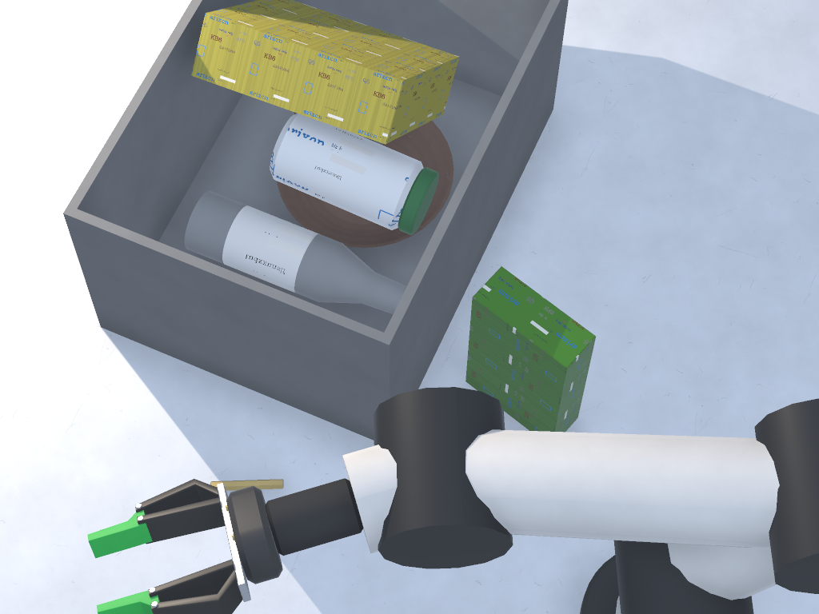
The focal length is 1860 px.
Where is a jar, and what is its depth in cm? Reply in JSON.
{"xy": [353, 173], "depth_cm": 169.3}
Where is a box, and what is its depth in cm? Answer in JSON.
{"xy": [325, 67], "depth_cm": 160.7}
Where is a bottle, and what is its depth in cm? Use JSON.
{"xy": [285, 254], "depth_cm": 172.1}
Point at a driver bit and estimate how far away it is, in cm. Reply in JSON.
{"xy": [257, 483], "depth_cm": 167.6}
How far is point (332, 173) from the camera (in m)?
1.696
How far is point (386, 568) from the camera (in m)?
1.649
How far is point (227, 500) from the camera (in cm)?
145.5
